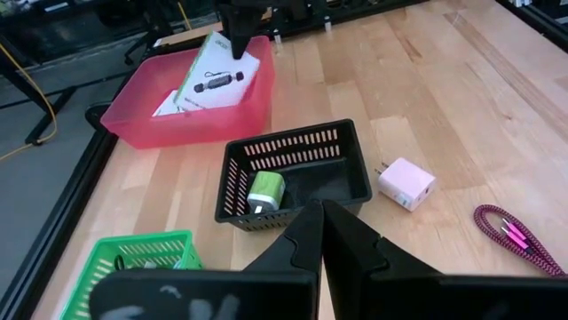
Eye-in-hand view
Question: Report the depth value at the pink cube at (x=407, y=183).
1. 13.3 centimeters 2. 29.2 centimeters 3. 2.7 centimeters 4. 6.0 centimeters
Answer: 2. 29.2 centimeters

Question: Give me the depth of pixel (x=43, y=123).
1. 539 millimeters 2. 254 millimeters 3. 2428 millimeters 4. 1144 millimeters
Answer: 3. 2428 millimeters

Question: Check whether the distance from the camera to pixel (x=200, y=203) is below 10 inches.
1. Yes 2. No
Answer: 2. No

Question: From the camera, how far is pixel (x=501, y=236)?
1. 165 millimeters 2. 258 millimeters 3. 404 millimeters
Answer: 2. 258 millimeters

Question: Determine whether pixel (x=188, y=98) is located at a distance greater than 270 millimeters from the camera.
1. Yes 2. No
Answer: 1. Yes

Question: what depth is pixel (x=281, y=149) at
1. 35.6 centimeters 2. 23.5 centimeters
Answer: 1. 35.6 centimeters

